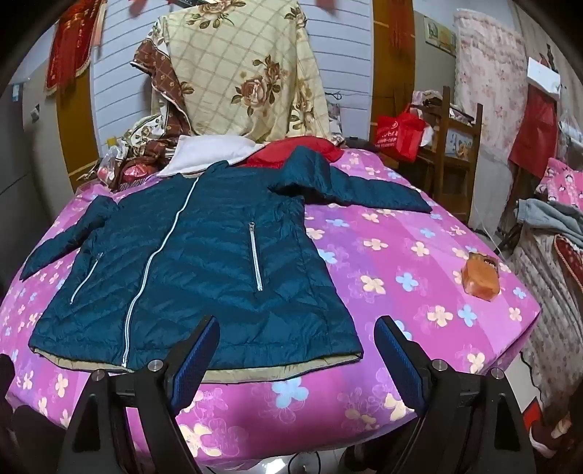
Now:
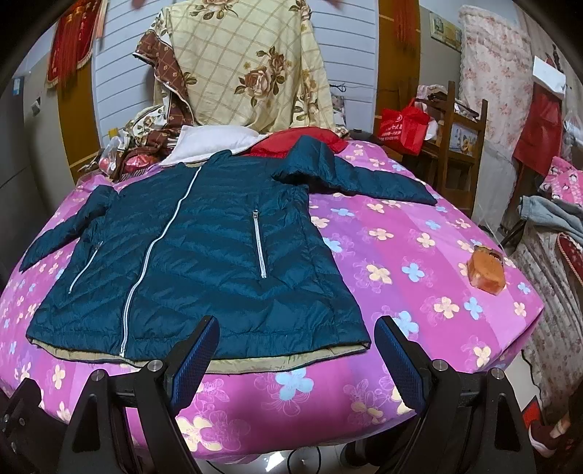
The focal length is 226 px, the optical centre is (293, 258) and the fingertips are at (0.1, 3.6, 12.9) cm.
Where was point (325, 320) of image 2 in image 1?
[318, 331]
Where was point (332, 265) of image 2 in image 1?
[326, 278]
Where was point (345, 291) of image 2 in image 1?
[338, 302]
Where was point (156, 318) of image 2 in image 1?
[157, 329]
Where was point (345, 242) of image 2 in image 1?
[340, 253]
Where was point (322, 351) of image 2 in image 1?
[316, 361]
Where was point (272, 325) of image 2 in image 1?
[268, 337]
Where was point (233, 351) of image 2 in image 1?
[230, 361]
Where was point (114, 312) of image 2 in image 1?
[116, 323]
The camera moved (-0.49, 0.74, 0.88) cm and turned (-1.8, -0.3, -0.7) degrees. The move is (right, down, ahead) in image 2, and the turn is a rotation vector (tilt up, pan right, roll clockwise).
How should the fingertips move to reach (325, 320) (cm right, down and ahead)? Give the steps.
Match in image 1: (318, 331)
Lens distortion: small
Corrected for the turn = (318, 331) rotated by (1.8, 0.3, 0.7) degrees = (318, 324)
Disparity in x = 318 − 325 = -7 px, too small to triangulate
Depth ≈ 22.4 cm
Right of the camera ≈ 3.3 cm
Down from the camera ≈ 6.4 cm
From the fingertips = (right, down, depth) − fingertips = (3.3, 6.4, 22.4) − (0.1, 3.6, 12.9) = (3.2, 2.8, 9.5) cm
Between the fingers? no
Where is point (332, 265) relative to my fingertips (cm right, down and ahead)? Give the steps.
Match in image 1: (326, 278)
Lens distortion: small
Corrected for the turn = (326, 278) rotated by (1.8, 0.3, 0.7) degrees = (327, 271)
Disparity in y = 271 − 265 = 6 px, too small to triangulate
Depth ≈ 28.9 cm
Right of the camera ≈ 5.1 cm
Down from the camera ≈ 1.0 cm
From the fingertips = (right, down, depth) − fingertips = (5.1, 1.0, 28.9) − (0.1, 3.6, 12.9) = (5.0, -2.6, 16.0) cm
Between the fingers? no
